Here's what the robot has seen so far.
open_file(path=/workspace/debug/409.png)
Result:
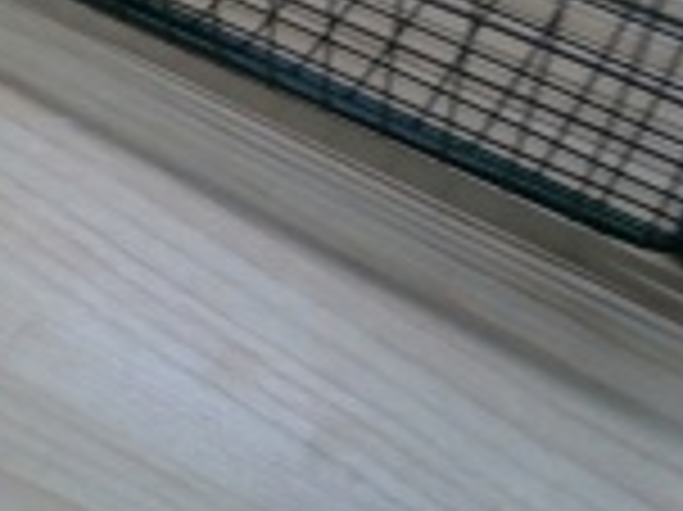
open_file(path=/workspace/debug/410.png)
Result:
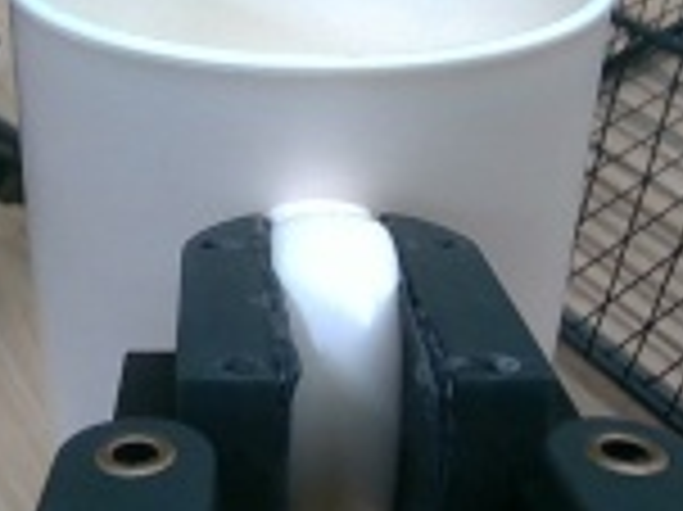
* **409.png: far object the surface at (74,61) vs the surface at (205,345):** The surface at (74,61)
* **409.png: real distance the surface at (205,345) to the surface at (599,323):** 7.1 cm
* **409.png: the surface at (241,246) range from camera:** 18.9 cm
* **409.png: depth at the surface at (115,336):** 17.8 cm
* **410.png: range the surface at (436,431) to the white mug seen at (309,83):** 3.4 cm
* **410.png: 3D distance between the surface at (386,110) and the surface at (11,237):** 24.6 cm
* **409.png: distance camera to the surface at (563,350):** 18.0 cm
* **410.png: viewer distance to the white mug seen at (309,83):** 9.0 cm
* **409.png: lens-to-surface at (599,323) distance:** 18.2 cm
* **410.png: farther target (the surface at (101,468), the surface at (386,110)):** The surface at (386,110)
